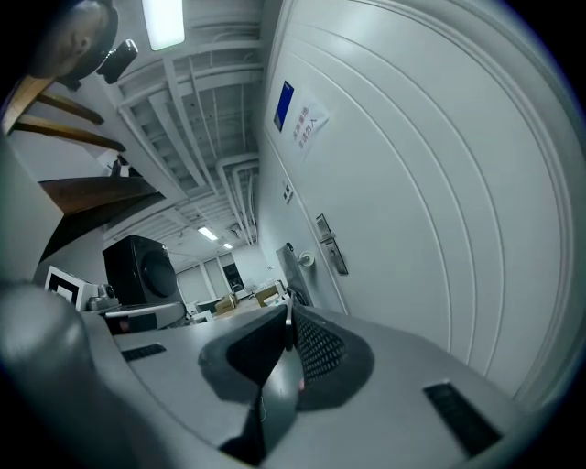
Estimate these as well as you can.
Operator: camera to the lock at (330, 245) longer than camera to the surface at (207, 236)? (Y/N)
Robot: N
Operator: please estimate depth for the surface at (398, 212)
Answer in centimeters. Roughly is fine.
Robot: 34 cm
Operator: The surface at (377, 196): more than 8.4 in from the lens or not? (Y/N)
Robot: Y
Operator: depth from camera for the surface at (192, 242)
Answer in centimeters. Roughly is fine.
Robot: 334 cm
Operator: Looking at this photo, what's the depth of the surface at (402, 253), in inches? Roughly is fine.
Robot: 14 in
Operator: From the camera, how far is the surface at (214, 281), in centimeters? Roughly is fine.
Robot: 447 cm
